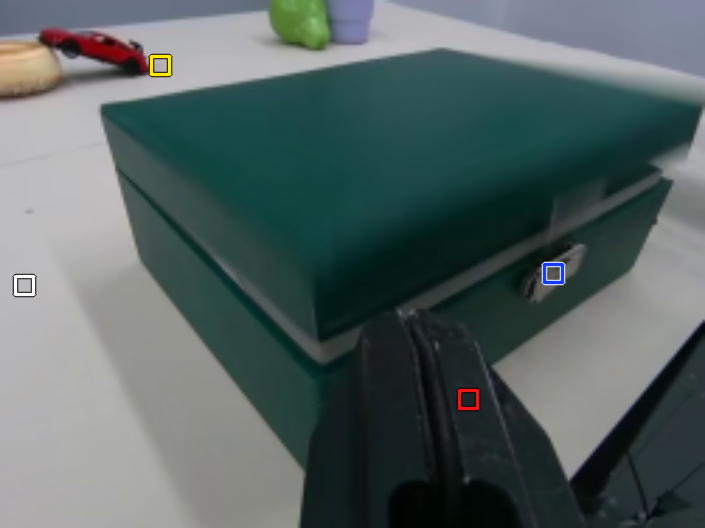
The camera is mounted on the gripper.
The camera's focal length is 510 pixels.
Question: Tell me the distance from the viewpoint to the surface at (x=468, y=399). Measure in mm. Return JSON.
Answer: {"value_mm": 65}

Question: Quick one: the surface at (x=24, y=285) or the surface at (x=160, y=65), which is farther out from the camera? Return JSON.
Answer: {"value": "surface at (x=160, y=65)"}

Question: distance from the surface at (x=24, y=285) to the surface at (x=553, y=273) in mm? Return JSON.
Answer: {"value_mm": 239}

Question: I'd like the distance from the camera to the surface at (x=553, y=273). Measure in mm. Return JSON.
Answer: {"value_mm": 195}

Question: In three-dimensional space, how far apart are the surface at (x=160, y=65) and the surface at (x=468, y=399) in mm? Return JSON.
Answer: {"value_mm": 585}

